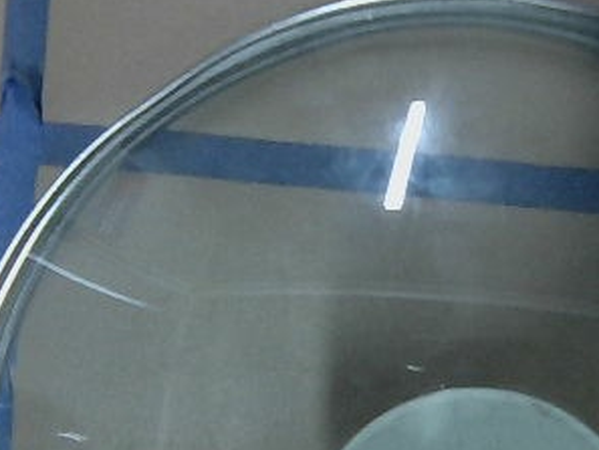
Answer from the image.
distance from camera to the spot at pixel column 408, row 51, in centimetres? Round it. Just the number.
21

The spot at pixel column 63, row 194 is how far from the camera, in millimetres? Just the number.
223

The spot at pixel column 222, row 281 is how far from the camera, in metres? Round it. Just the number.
0.22

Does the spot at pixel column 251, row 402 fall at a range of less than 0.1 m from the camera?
no

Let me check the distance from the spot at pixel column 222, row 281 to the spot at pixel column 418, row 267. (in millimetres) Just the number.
45

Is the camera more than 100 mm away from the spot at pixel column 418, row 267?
yes

